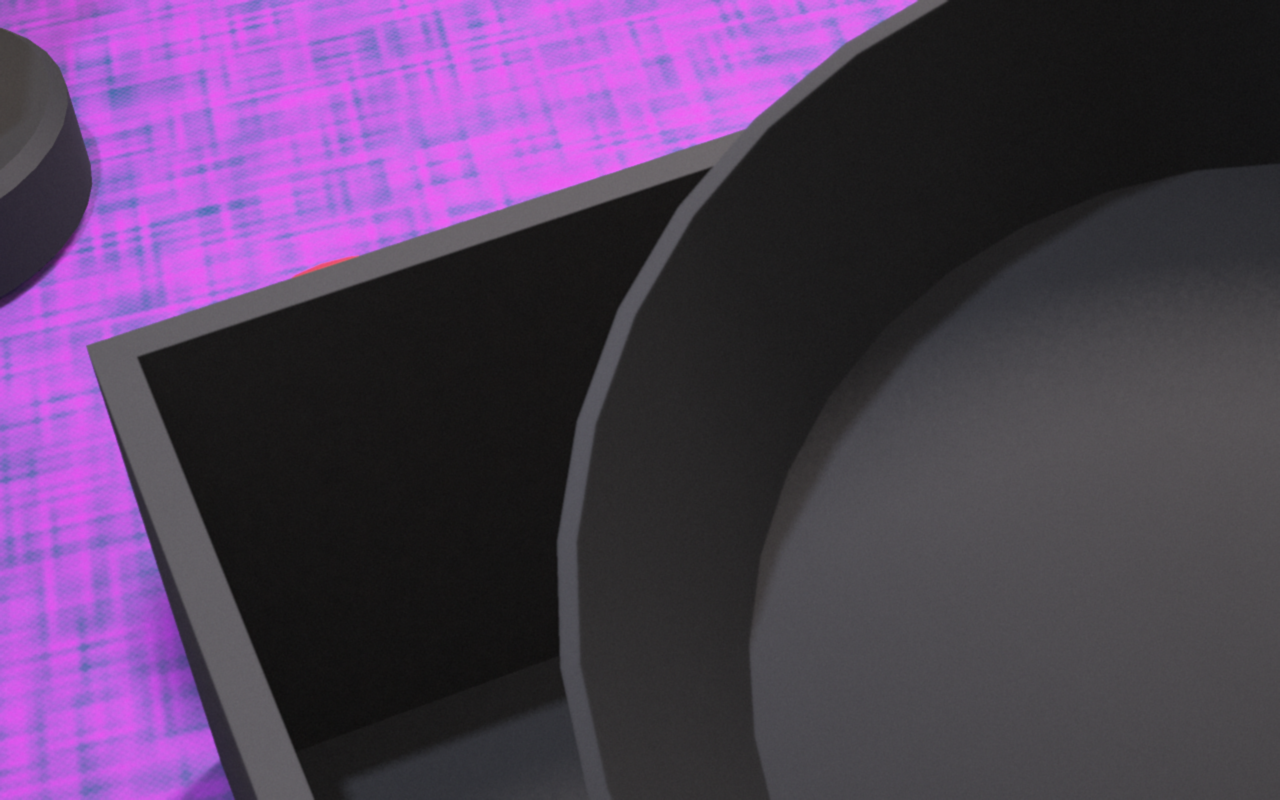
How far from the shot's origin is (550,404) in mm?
573

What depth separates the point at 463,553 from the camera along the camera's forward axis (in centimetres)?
58.9

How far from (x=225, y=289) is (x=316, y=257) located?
1.00 inches

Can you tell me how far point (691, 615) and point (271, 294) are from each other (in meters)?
0.13

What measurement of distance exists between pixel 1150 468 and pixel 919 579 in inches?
1.73

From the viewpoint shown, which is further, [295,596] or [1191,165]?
[295,596]

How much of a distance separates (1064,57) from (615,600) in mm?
128

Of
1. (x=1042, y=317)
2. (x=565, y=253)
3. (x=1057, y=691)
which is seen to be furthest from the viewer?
(x=565, y=253)

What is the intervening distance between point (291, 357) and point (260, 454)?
0.077 ft

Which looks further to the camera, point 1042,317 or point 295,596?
point 295,596

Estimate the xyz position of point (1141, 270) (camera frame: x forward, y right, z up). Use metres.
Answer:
(0.492, 0.088, 0.023)

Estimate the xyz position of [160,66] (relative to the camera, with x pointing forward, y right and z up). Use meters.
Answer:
(0.813, -0.139, 0.097)

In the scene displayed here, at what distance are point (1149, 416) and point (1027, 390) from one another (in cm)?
2.1

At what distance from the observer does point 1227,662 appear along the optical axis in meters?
0.46

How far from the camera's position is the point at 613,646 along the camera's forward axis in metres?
0.43

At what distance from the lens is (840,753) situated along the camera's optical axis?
45.7 centimetres

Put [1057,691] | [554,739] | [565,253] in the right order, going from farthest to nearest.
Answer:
[554,739], [565,253], [1057,691]

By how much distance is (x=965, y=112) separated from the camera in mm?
484

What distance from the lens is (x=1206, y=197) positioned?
498 millimetres

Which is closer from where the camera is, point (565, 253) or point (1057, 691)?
point (1057, 691)

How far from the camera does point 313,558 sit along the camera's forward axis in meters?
0.57

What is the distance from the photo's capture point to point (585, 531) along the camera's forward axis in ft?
1.43

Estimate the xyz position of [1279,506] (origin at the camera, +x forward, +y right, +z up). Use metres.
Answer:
(0.469, 0.107, -0.018)
